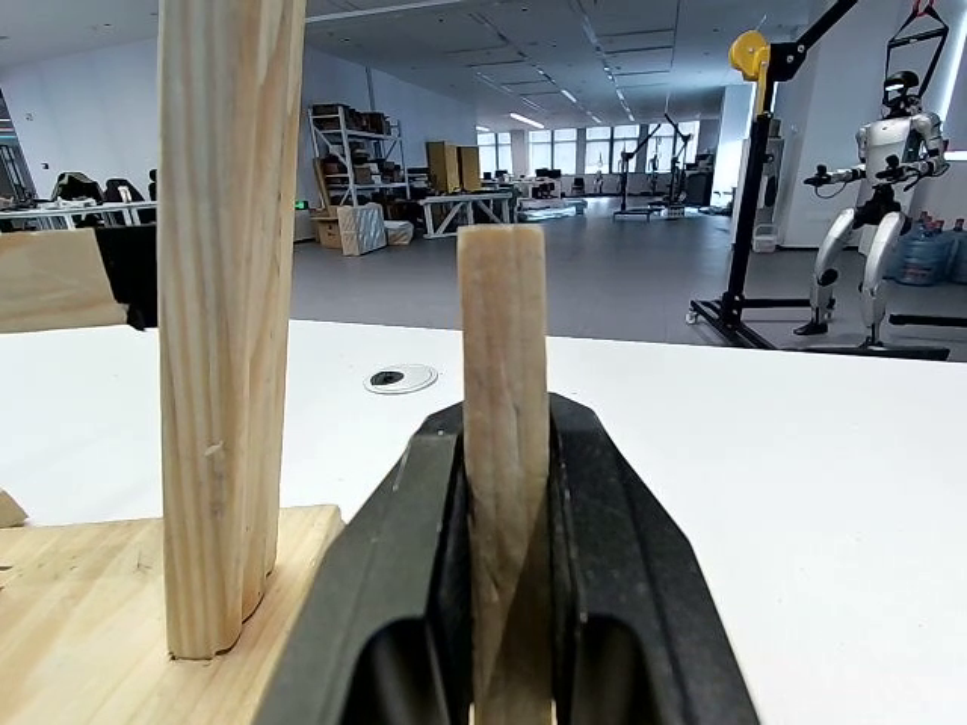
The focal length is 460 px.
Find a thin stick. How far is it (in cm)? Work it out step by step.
Position in the image: (502, 257)
Endpoints: (469, 476), (548, 473)
Size in pixels = √((548 - 469)² + (476 - 473)²) = 79 px
Physical size ≈ 1.2 cm
Depth = focal length · physical size / size in pixels = 460 · 1.2 / 79 = 7.0 cm
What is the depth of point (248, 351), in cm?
11.2
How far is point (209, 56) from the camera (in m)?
0.094
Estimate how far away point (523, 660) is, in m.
0.069
